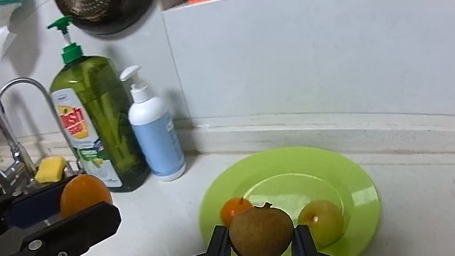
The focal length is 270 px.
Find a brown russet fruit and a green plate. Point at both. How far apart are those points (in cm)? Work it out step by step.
Brown russet fruit: at (261, 233), depth ≈ 10.8 cm
Green plate: at (363, 191), depth ≈ 32.2 cm
Offset in the image plane ≈ 12.8 cm
Depth offset = 32.2 - 10.8 = 21.4 cm
Total distance = √(offset in the image plane² + depth offset²) = √(12.8² + 21.4²) = 24.9 cm
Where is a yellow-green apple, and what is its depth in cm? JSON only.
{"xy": [323, 219], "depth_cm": 26.1}
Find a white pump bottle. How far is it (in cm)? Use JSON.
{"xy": [154, 129], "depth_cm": 36.3}
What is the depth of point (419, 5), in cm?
27.0
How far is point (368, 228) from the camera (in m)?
0.275
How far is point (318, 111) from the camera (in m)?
0.401
